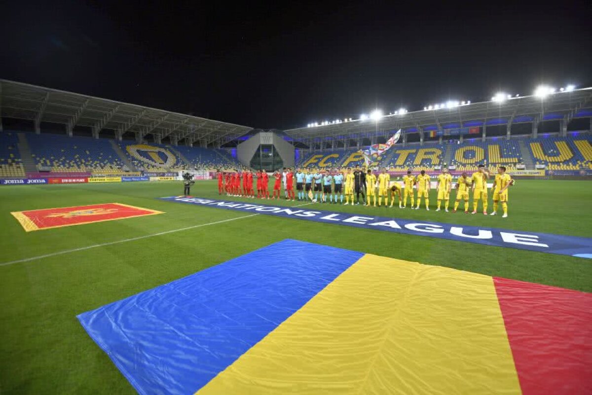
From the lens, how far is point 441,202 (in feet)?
41.9

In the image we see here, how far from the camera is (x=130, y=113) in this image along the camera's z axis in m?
38.9

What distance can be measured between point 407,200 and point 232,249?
1124 cm

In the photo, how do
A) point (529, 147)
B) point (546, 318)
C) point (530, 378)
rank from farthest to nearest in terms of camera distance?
point (529, 147) → point (546, 318) → point (530, 378)

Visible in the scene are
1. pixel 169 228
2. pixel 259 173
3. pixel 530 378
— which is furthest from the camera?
pixel 259 173

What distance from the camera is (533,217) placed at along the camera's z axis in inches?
341

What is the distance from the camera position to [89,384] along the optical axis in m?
2.01

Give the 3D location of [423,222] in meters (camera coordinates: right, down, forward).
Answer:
(4.09, 0.80, 8.05)

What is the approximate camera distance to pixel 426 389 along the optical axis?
1.91 meters

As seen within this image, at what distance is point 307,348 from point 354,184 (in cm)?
1095

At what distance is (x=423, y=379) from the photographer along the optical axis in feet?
6.61

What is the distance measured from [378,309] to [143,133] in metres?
54.8

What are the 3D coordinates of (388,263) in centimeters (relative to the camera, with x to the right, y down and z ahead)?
(167, 121, 456)

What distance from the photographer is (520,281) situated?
12.6ft

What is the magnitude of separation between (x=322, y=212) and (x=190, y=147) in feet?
169

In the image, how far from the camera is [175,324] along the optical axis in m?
2.83

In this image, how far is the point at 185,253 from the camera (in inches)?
211

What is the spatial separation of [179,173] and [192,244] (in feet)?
130

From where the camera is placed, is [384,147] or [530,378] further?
[384,147]

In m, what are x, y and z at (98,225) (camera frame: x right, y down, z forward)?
(-6.23, 0.89, 7.92)

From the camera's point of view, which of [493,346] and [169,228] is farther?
[169,228]

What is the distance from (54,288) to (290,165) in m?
58.1
